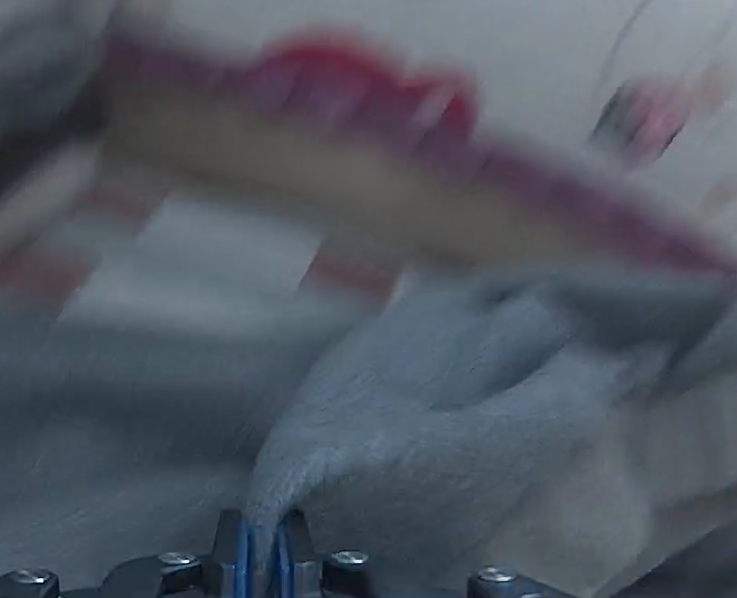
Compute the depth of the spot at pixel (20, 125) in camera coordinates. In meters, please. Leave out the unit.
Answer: 0.372
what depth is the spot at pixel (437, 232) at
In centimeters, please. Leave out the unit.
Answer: 61.8
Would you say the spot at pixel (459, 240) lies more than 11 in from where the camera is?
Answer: yes
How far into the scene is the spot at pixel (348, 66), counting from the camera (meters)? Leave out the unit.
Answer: 0.567
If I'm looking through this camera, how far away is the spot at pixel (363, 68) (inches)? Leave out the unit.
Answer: 22.3
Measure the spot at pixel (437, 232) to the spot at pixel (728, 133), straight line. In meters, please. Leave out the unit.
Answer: 0.291
